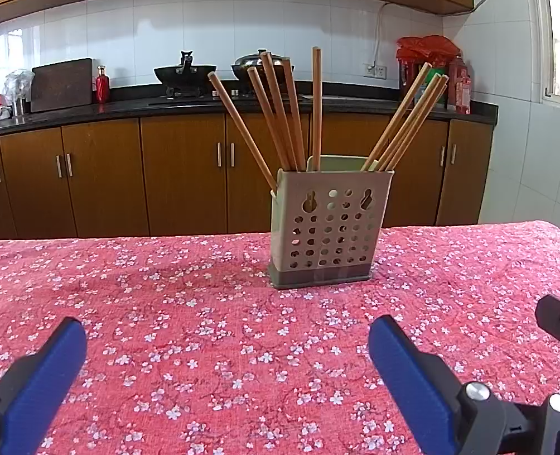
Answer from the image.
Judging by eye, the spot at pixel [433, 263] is 464 mm from the camera.
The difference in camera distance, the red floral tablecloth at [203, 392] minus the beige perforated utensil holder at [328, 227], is -129 mm.
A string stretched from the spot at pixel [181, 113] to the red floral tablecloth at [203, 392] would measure 1310 mm.
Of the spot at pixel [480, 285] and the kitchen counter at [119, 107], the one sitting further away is the kitchen counter at [119, 107].
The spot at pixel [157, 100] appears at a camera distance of 1522 mm.
